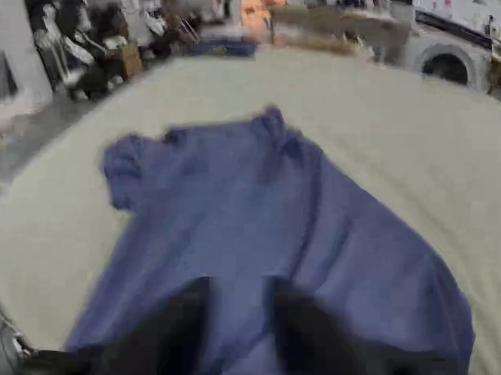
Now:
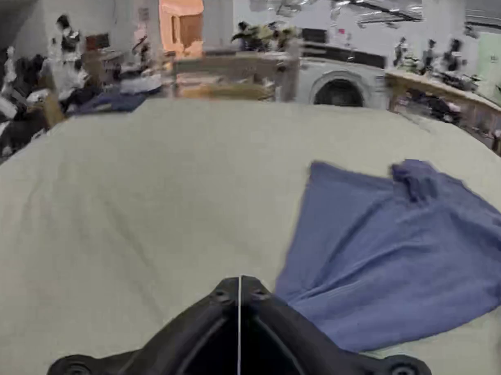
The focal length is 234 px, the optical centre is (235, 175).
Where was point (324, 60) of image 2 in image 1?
[434, 30]
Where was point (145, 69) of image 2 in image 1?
[227, 19]
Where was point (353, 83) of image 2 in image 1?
[461, 61]
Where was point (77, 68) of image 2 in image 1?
[155, 17]
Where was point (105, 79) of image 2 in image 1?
[183, 28]
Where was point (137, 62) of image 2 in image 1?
[219, 12]
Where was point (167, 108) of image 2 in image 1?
[292, 57]
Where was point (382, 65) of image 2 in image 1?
[486, 46]
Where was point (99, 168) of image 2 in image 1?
[248, 115]
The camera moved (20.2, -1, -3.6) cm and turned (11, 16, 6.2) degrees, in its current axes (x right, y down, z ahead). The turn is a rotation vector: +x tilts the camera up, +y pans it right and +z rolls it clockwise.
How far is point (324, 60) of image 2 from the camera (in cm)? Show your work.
Same point in image 1: (434, 30)
Lens distortion: too large to triangulate
Estimated depth: about 121.5 cm
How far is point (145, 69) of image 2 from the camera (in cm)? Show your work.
Same point in image 1: (227, 19)
Lens distortion: too large to triangulate
Estimated depth: about 335.1 cm
